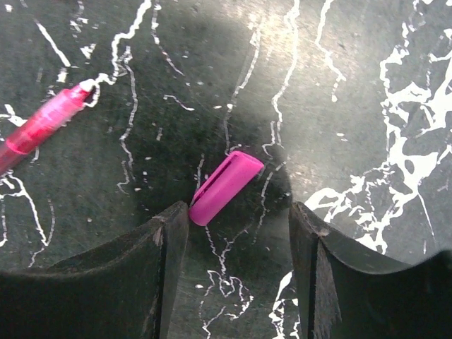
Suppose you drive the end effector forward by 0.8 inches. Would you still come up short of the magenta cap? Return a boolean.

False

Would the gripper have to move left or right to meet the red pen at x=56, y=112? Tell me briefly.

Should be left.

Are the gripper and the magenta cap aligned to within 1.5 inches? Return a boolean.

True

